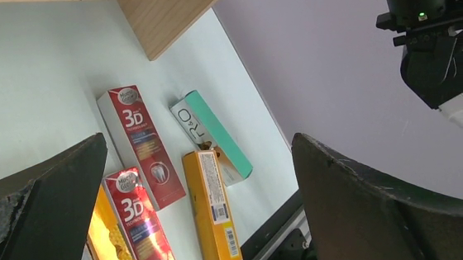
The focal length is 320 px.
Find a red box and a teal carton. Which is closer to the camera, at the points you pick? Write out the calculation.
Red box: pixel (153, 253), depth ≈ 42.7 cm
Teal carton: pixel (199, 121), depth ≈ 58.2 cm
Comparison: 42.7 < 58.2
Closer: red box
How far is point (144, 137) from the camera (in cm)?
49.7
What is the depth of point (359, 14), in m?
0.714
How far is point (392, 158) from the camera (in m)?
0.739
